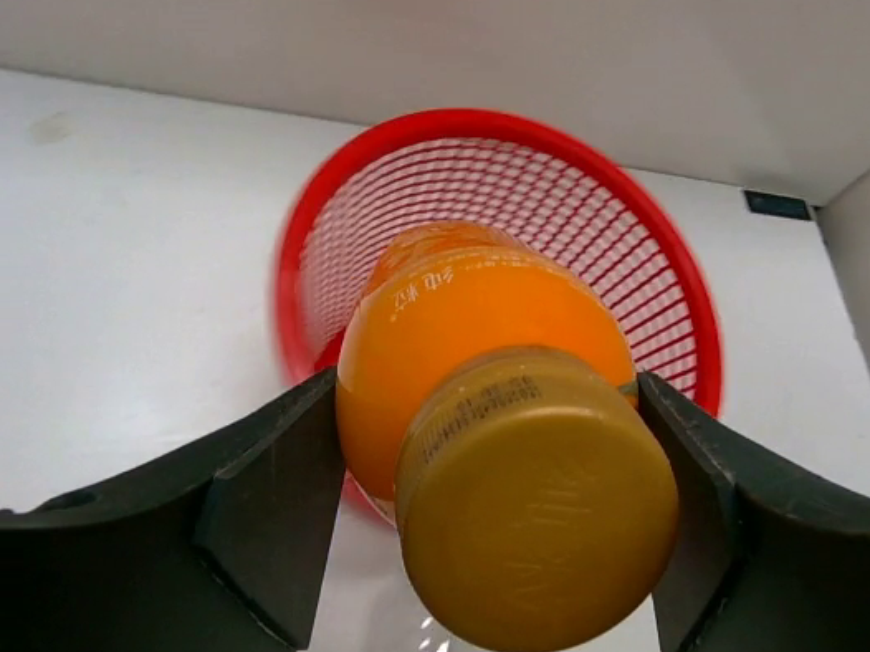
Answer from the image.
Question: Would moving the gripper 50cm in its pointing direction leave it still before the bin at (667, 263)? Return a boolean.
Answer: False

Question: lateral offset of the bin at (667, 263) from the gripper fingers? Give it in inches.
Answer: From here, 4.3in right.

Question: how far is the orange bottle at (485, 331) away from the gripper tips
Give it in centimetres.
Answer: Close to 4.0cm.

